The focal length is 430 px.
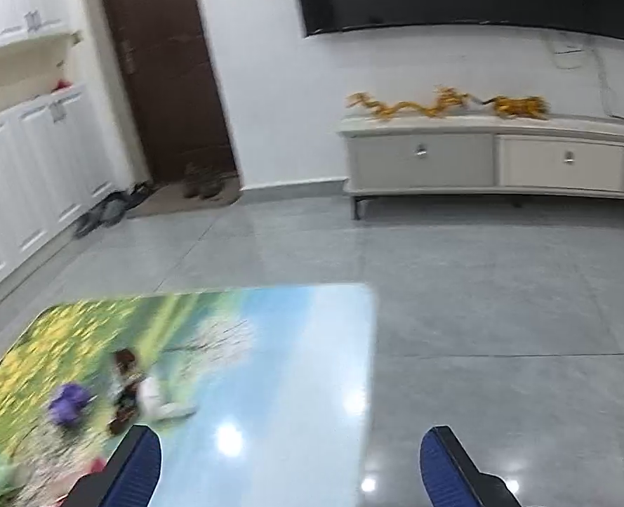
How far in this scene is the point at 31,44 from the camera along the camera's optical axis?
82.37 inches

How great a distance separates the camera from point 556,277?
1.311m

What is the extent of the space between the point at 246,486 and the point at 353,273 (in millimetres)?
1208

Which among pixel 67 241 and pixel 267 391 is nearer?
pixel 267 391

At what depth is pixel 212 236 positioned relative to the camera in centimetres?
201.9

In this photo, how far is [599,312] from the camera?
1115 mm

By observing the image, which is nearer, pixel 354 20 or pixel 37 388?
pixel 37 388

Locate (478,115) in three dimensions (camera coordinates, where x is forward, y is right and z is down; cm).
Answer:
(170.8, 71.1, -61.2)

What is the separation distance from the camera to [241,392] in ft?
1.401

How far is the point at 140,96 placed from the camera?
108.60 inches

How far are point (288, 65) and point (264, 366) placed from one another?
1.773 meters

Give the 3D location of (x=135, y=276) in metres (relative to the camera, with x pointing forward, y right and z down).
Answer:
(1.811, -0.782, 0.085)

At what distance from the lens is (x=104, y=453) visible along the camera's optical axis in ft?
1.213

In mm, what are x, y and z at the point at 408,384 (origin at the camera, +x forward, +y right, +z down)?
(1006, 240, 314)

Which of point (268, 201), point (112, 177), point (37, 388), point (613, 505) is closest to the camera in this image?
point (37, 388)

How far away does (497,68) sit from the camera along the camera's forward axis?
1687 mm

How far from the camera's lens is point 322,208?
2.090m

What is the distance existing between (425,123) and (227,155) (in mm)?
1539

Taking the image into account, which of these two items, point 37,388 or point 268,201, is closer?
point 37,388

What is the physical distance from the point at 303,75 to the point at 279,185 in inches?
23.53

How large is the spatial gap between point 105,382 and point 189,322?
0.454ft

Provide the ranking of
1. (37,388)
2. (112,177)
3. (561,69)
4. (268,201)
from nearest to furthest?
(37,388)
(561,69)
(268,201)
(112,177)

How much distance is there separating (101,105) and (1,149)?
87.7 centimetres
